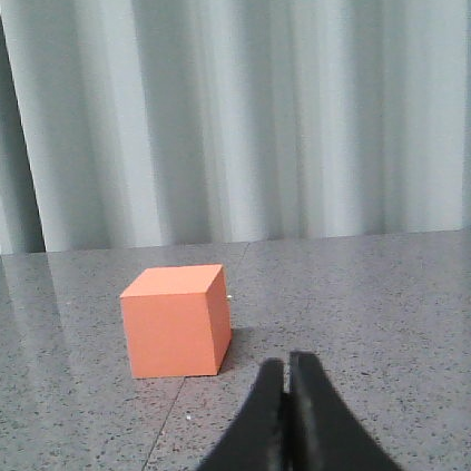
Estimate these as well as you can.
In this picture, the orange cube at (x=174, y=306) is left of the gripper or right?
Left.
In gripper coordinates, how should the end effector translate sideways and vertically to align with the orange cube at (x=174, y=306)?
7.7 centimetres left; 9.8 centimetres down.
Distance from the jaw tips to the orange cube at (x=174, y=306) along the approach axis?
23.5 centimetres.
